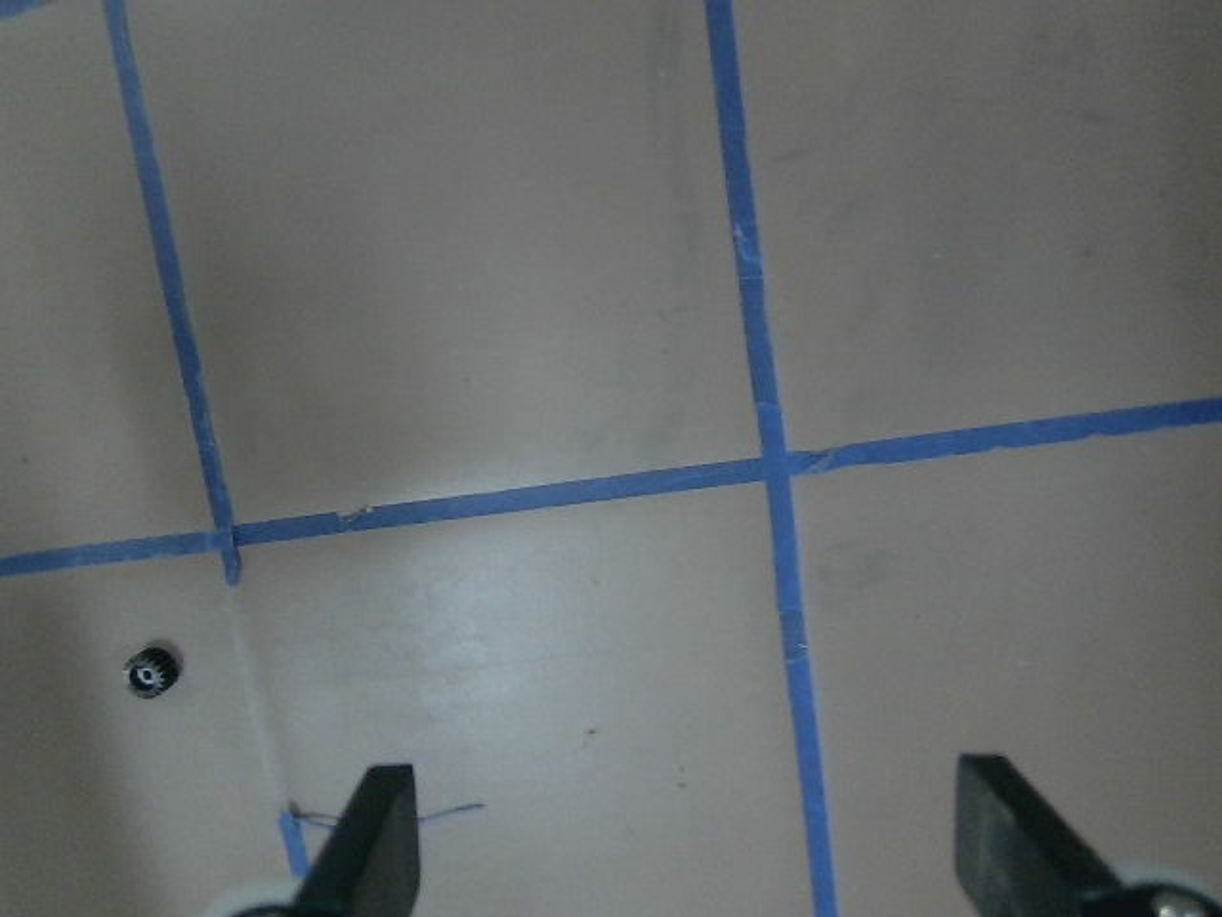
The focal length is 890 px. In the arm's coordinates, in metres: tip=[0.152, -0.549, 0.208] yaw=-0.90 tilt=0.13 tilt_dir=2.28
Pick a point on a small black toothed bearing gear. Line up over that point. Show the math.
Small black toothed bearing gear: pixel (149, 673)
Spot straight below the gripper: (712, 535)
Gap right in the image ≈ -0.262 m
Gap up in the image ≈ -0.066 m
Image right, in the arm's axes = (cos(yaw), sin(yaw)) = (cos(-0.90), sin(-0.90)) = (0.622, -0.783)
Image up, in the arm's axes = (-sin(yaw), cos(yaw)) = (0.783, 0.622)
Move = gap right × image right + gap up × image up = -0.262 × (0.622, -0.783) + (-0.066) × (0.783, 0.622) = (-0.215, 0.164) m
New position = tip + move = (0.152, -0.549) + (-0.215, 0.164) = (-0.063, -0.385) m
Distance to move = √((-0.215)² + 0.164²) = 0.270 m
Lined up to begin with (within 0.02 m)? 0.270 ≥ 0.02, so no
